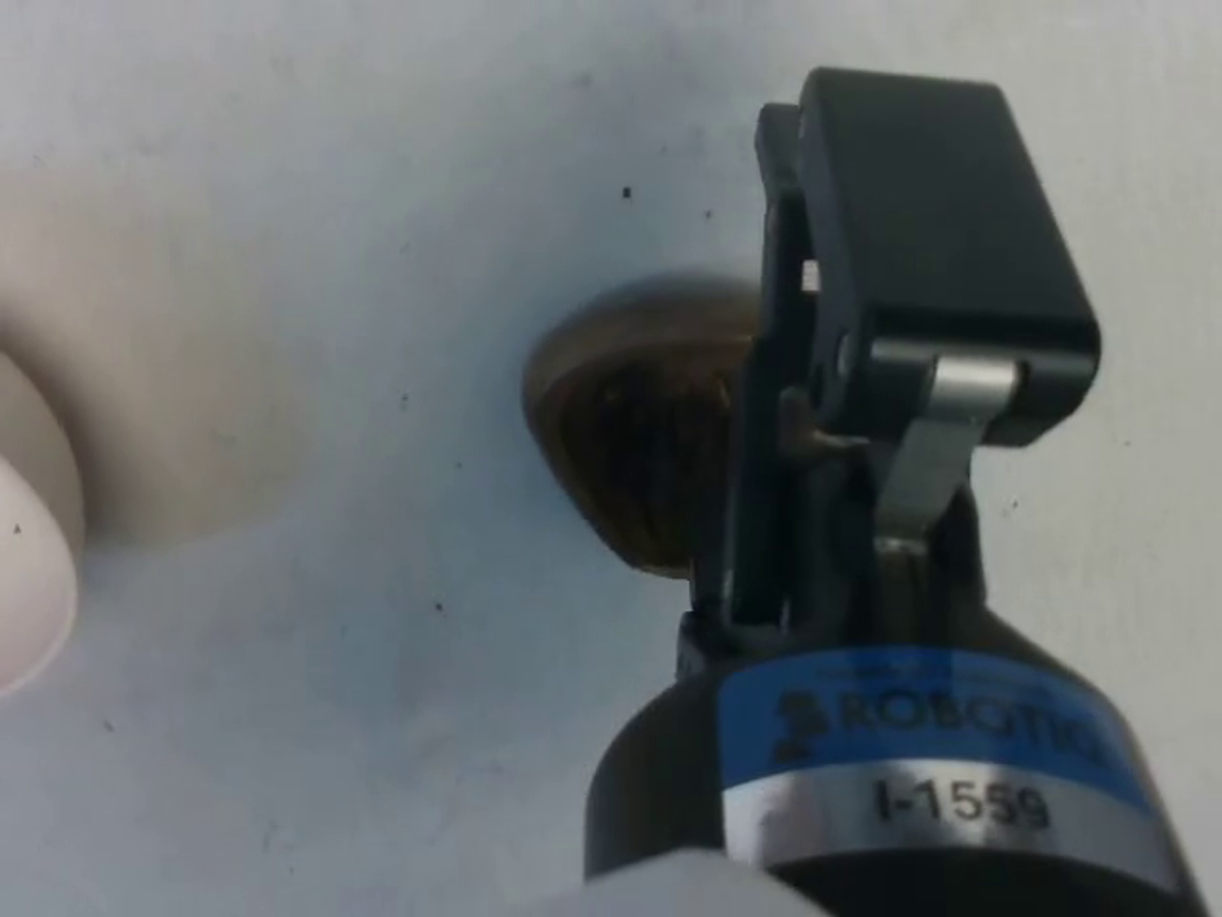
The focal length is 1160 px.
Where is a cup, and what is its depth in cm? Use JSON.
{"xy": [631, 430], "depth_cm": 30.9}
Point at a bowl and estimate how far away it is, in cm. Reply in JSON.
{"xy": [35, 554], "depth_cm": 31.8}
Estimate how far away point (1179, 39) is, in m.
0.255
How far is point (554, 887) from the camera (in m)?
0.477
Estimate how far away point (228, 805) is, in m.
0.429
